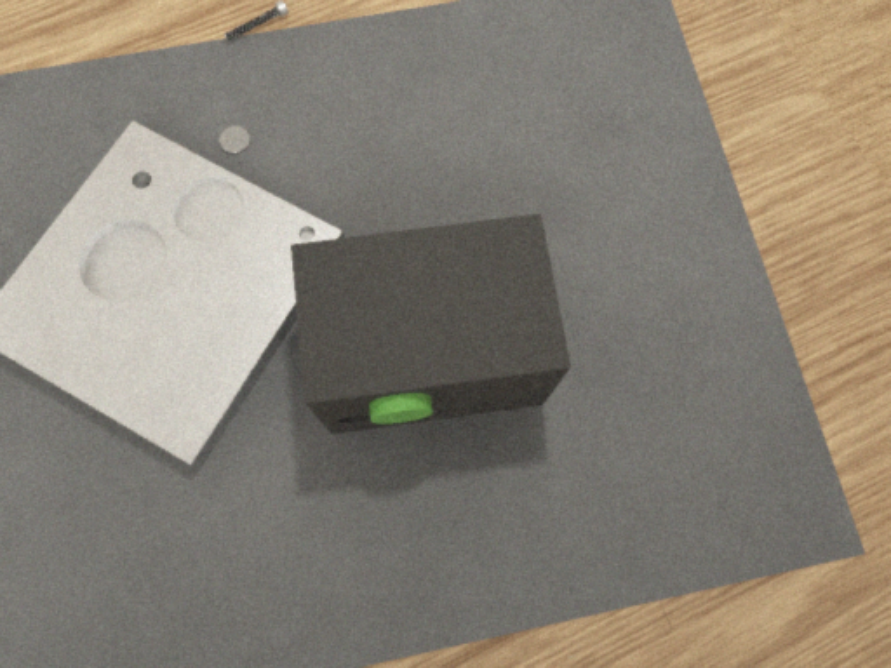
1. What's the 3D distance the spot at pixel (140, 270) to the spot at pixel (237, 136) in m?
0.101
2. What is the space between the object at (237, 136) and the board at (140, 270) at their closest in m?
0.015
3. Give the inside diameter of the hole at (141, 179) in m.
0.011
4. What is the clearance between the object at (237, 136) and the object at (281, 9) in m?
0.059
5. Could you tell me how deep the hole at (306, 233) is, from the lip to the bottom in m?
0.006
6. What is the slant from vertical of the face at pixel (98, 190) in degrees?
90
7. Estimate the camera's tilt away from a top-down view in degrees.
17
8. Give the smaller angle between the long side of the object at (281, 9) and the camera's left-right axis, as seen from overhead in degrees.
33
